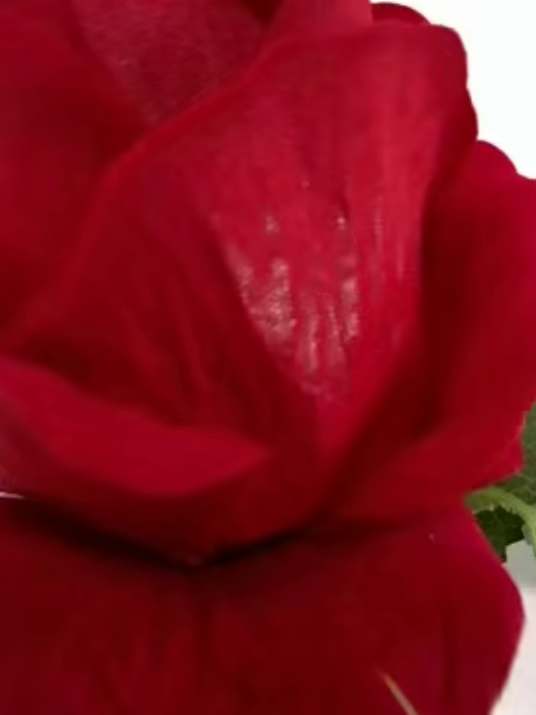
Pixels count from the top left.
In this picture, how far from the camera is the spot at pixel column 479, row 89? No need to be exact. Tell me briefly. Close to 29 centimetres.
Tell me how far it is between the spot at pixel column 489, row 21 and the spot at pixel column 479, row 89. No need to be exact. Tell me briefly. Approximately 3 centimetres.
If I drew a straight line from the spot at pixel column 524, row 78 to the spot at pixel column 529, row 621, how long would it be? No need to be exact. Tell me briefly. Straight line: 22 centimetres.
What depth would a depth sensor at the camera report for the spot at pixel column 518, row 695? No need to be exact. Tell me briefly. Its depth is about 29 centimetres.
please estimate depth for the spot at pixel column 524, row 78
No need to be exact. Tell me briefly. It's 30 centimetres away.
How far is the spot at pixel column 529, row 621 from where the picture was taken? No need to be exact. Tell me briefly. Roughly 29 centimetres from the viewpoint.
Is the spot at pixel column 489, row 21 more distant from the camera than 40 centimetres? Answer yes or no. no
